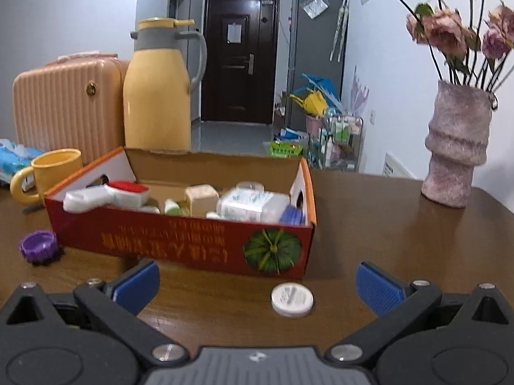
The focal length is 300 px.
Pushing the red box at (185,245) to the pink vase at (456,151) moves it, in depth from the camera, farther
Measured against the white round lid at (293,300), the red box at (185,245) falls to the left in the image.
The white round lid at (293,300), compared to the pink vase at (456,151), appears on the left side in the image.
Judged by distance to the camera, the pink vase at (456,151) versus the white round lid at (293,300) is farther.
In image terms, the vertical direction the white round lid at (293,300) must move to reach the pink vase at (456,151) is up.
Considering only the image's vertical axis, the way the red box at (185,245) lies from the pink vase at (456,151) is down.
